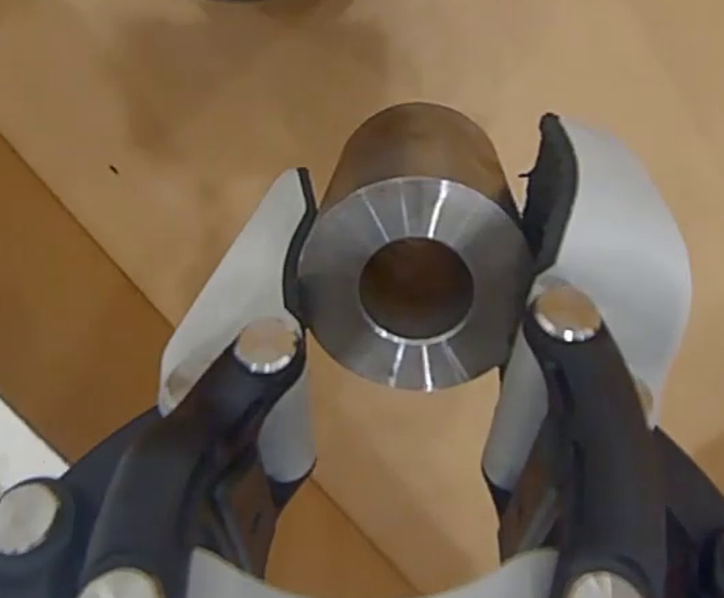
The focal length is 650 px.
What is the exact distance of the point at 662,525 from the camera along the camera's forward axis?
6.8 cm

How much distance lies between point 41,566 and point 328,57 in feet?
0.42

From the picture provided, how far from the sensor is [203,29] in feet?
0.52

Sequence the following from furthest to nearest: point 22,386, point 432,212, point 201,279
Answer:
point 201,279 > point 22,386 > point 432,212

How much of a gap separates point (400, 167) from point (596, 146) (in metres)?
0.03

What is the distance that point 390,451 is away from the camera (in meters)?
0.21

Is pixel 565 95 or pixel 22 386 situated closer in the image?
pixel 22 386

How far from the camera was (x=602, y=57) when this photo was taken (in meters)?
0.16

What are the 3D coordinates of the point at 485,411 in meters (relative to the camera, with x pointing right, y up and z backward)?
(0.037, -0.034, -0.206)

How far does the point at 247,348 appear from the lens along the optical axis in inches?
3.47

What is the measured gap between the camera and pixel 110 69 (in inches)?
6.43

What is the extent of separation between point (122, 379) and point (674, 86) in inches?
6.21

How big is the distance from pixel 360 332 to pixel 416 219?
0.02 metres

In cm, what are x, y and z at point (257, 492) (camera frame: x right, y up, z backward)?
(-1.4, -2.5, -9.2)

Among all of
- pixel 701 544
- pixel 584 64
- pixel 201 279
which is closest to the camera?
pixel 701 544

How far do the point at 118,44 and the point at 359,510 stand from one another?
0.508 feet

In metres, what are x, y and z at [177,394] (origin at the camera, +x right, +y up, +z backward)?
(-0.024, -0.012, -0.089)

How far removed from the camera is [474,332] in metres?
0.10

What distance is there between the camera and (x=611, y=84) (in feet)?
0.54

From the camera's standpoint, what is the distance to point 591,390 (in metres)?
0.08

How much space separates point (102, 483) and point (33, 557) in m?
0.01

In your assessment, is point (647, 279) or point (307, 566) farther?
point (307, 566)

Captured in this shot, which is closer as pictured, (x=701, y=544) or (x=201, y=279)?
(x=701, y=544)
